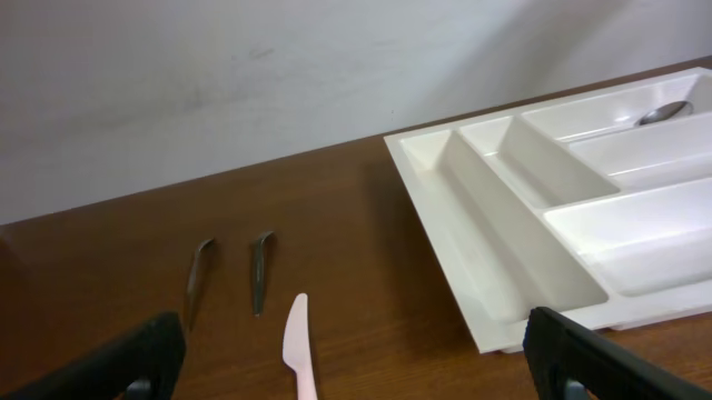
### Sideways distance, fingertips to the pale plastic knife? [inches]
left by 1.9 inches

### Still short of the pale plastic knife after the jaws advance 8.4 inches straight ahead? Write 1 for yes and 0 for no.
0

